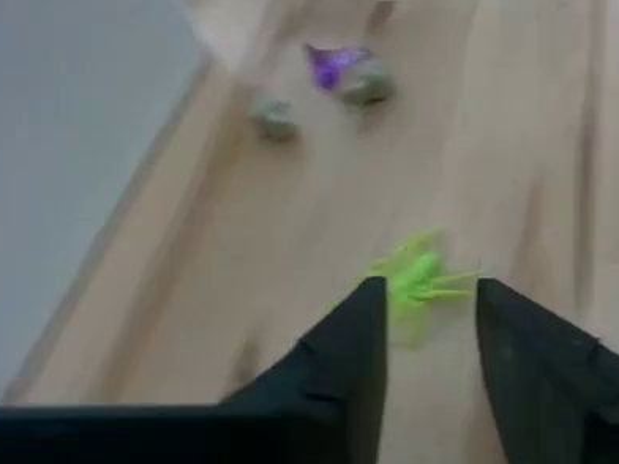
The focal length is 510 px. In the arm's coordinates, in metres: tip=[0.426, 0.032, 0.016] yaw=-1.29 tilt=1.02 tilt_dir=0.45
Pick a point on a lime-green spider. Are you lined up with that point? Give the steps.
Lime-green spider: pixel (419, 276)
Where the gripper would land if it went straight down: (450, 339)
Offset right in the image ≈ -0.007 m
Offset up in the image ≈ 0.018 m
Image right, in the arm's axes = (cos(yaw), sin(yaw)) = (cos(-1.29), sin(-1.29)) = (0.277, -0.961)
Image up, in the arm's axes = (-sin(yaw), cos(yaw)) = (0.961, 0.277)
Move = offset right × image right + offset up × image up = -0.007 × (0.277, -0.961) + 0.018 × (0.961, 0.277) = (0.015, 0.012) m
Goal = tip + move = (0.426, 0.032) + (0.015, 0.012) = (0.441, 0.044) m
Length of the move = √(0.015² + 0.012²) = 0.019 m
Lined up (within 0.02 m)? 0.019 < 0.02, so yes
